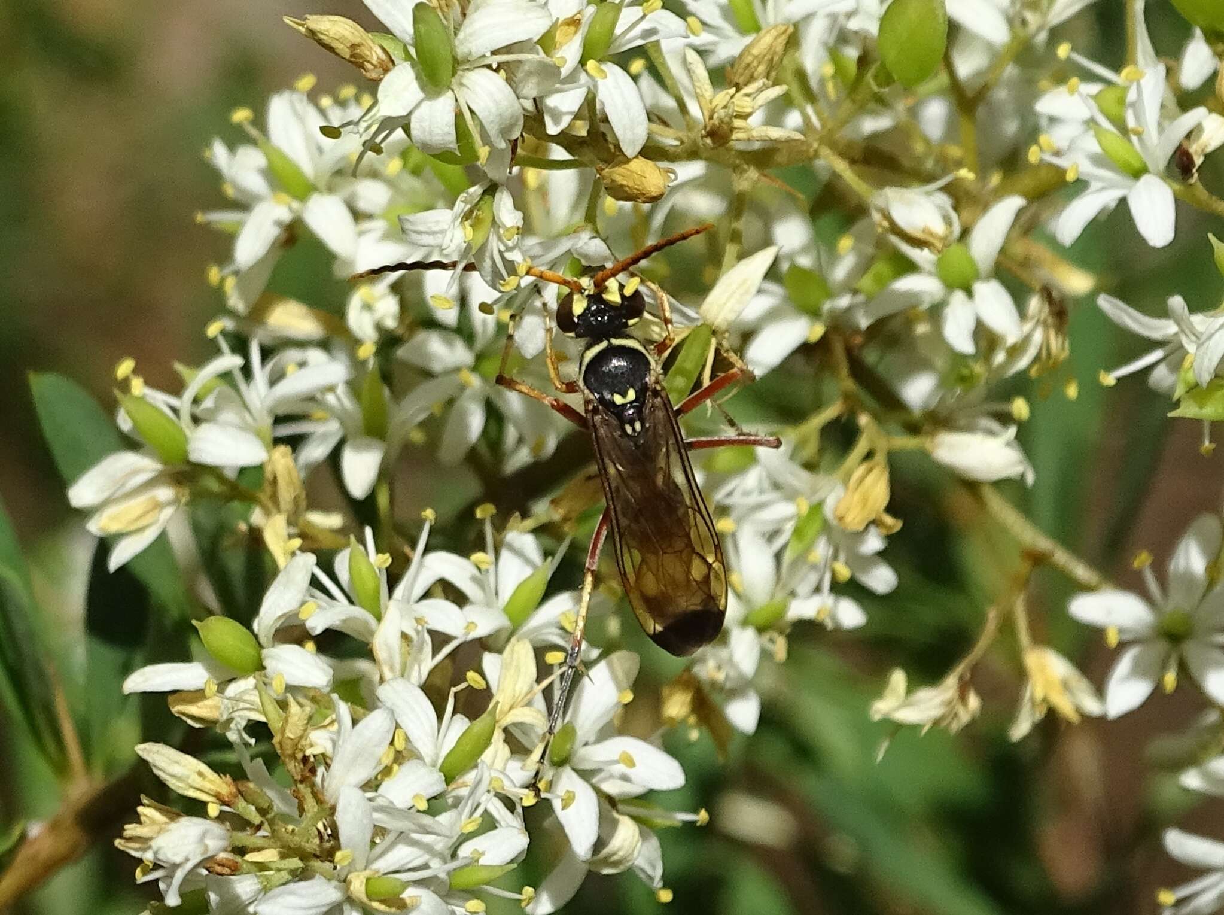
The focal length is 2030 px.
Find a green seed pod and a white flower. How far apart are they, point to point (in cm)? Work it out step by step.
Green seed pod: at (364, 580), depth ≈ 10.7 cm
White flower: at (1135, 176), depth ≈ 11.0 cm
Offset across the image ≈ 4.7 cm
Depth offset = 11.0 - 10.7 = 0.3 cm
Distance = sqrt(offset across the image^2 + depth offset^2) = sqrt(4.7^2 + 0.3^2) = 4.7 cm
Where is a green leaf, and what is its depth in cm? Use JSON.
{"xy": [81, 453], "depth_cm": 11.7}
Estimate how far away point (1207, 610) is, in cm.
11.7
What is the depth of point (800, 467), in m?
0.115
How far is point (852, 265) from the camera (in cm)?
11.5
